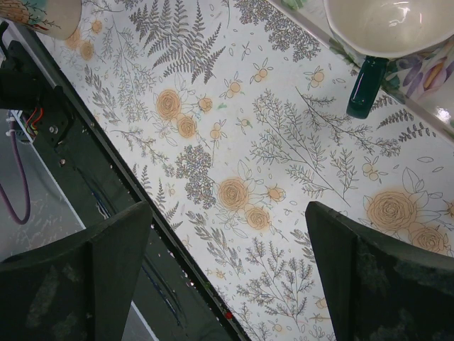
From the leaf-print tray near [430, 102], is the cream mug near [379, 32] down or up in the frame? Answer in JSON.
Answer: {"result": "up"}
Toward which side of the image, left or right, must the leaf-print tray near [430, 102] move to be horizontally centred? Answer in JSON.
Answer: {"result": "left"}
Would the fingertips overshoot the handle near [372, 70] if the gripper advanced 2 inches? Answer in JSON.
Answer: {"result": false}
